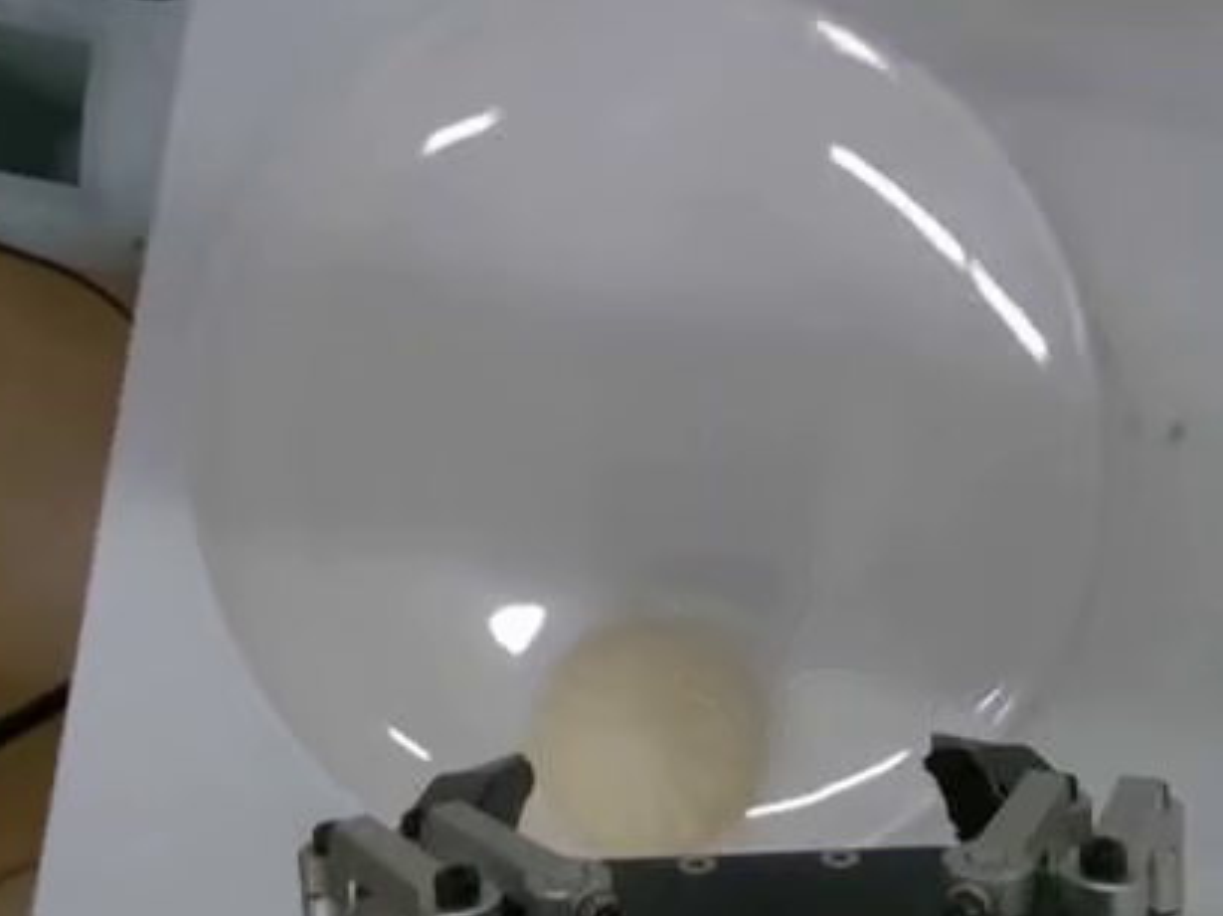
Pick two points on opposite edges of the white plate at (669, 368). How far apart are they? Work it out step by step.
Actual size ~ 31.7 cm
Edge pixels: (205, 399), (1099, 421)
Apparent size = sqrt((1099 - 205)**2 + (421 - 399)**2) = 894 px
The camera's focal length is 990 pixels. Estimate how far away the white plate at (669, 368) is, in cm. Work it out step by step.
Distance from the camera = focal length * actual size / apparent size = 990 * 31.7 / 894 = 35.1 cm
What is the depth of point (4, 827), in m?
1.038
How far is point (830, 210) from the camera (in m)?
0.352
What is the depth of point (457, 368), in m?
0.346
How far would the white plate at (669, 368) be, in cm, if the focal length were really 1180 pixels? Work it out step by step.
Distance from the camera = focal length * actual size / apparent size = 1180 * 31.7 / 894 = 41.8 cm
